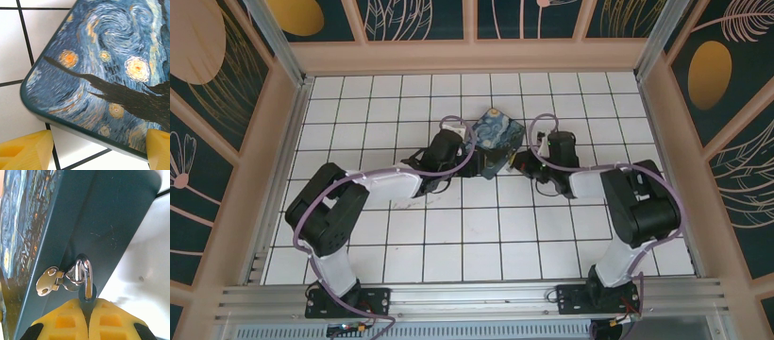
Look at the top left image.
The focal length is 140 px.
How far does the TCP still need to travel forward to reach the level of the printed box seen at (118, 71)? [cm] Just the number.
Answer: 3.2
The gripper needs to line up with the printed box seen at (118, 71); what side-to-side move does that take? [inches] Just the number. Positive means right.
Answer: +0.6
